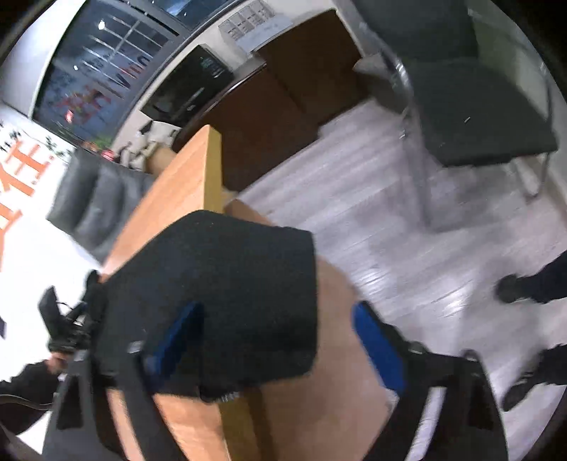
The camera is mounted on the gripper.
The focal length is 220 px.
**Tell which is farther away: pixel <133, 95> or pixel <150, 379>.**
Pixel <133, 95> is further away.

**Guess how far pixel <332, 161> is from the lens. Answer in centimetres.**
98.3 centimeters or so.

**Pixel <341, 109> and pixel <434, 231>: which is further from the camera?**
Pixel <341, 109> sits farther back.

